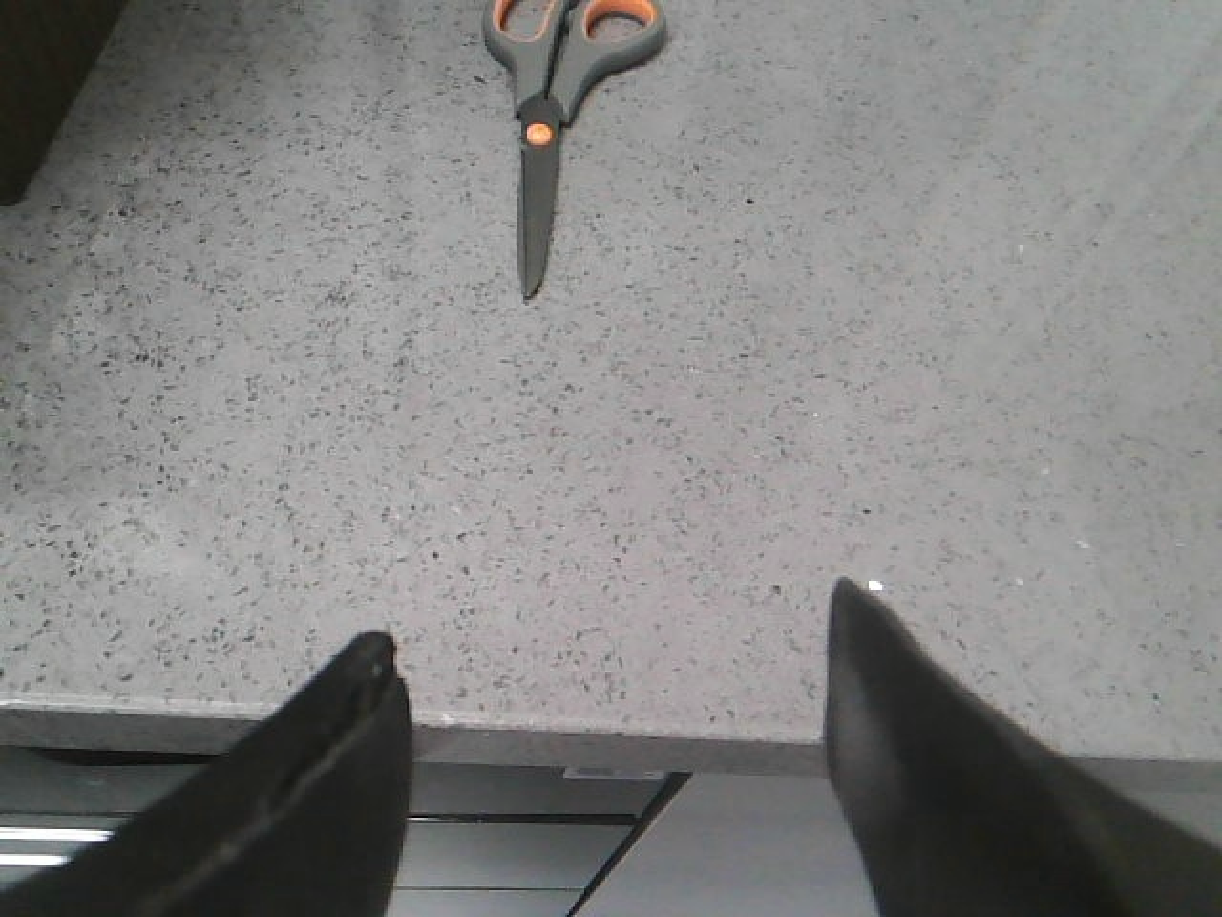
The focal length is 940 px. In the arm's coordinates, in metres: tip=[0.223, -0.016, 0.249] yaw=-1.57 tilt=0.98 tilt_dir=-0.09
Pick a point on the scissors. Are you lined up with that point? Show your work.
Scissors: pixel (554, 65)
Going straight down, the gripper lands at: (561, 901)
Offset right in the image ≈ -0.009 m
Offset up in the image ≈ 0.321 m
Image right, in the arm's axes = (cos(yaw), sin(yaw)) = (cos(-1.57), sin(-1.57)) = (0.001, -1.000)
Image up, in the arm's axes = (-sin(yaw), cos(yaw)) = (1.000, 0.001)
Move = offset right × image right + offset up × image up = -0.009 × (0.001, -1.000) + 0.321 × (1.000, 0.001) = (0.321, 0.009) m
Goal = tip + move = (0.223, -0.016) + (0.321, 0.009) = (0.544, -0.007) m
Length of the move = √(0.321² + 0.009²) = 0.321 m
Lined up (within 0.02 m)? 0.321 ≥ 0.02, so no
